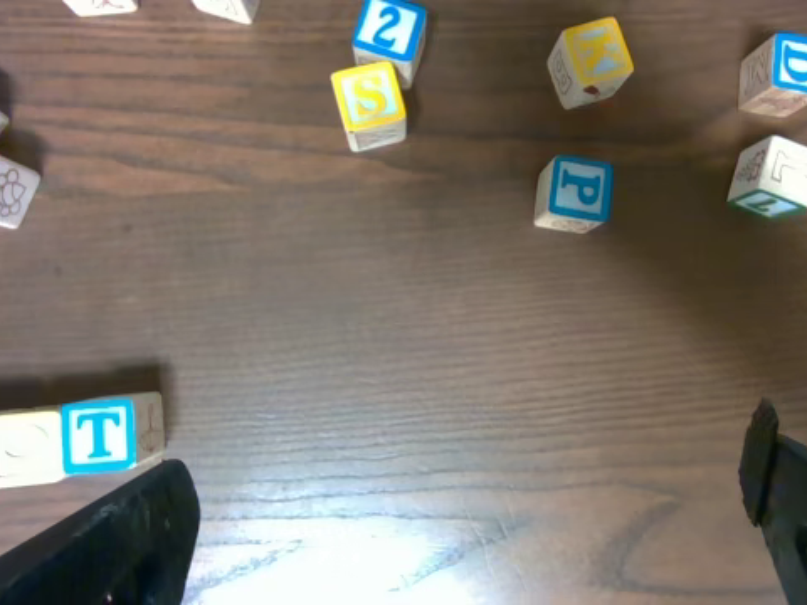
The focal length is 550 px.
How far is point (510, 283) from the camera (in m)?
0.29
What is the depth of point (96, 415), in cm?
23.4
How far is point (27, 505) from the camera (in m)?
0.26
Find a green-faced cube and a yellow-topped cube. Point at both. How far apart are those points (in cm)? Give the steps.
Green-faced cube: at (777, 170), depth ≈ 27.6 cm
Yellow-topped cube: at (367, 84), depth ≈ 25.6 cm
Gap across the image ≈ 20.8 cm
Depth gap = 27.6 − 25.6 = 2.0 cm
Total distance = √(gap across the image² + depth gap²) = √(20.8² + 2.0²) = 20.9 cm
